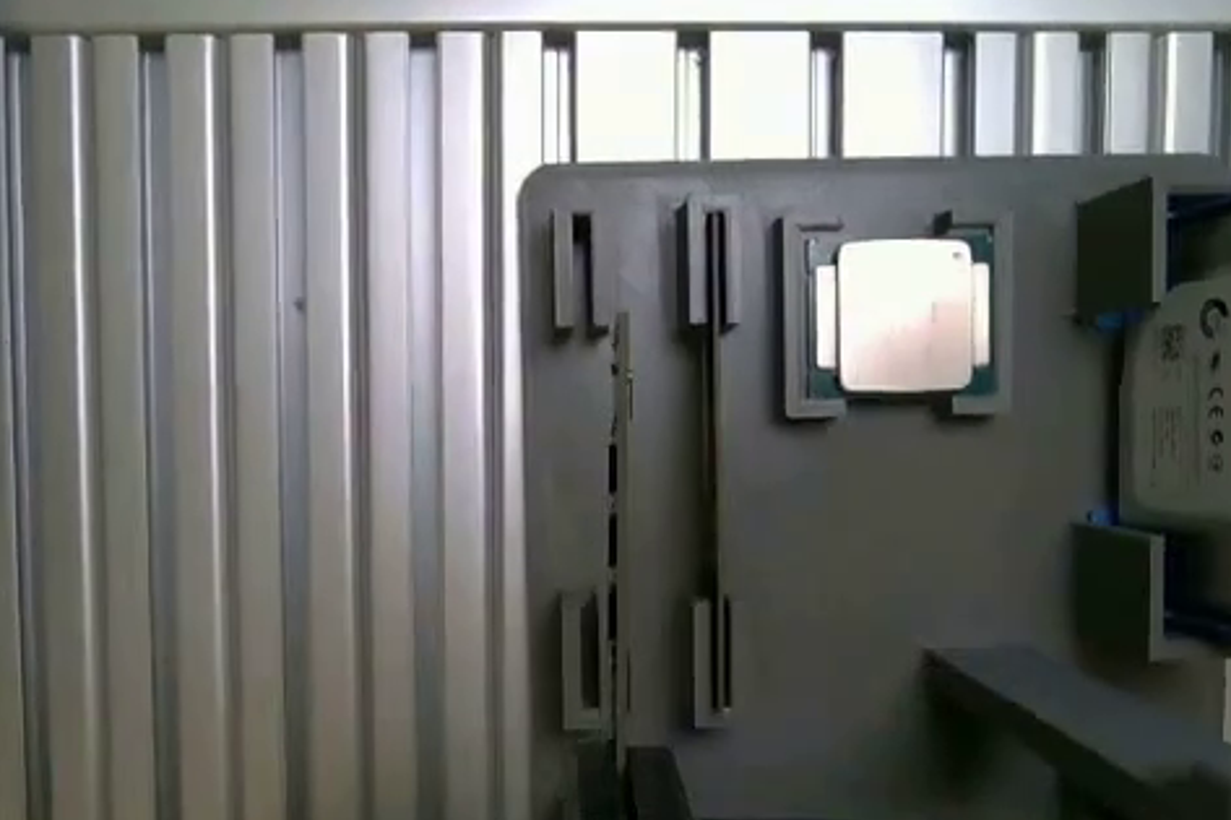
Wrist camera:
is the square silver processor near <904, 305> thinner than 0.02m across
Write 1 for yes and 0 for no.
0
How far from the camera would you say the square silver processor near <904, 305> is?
Around 0.284m.
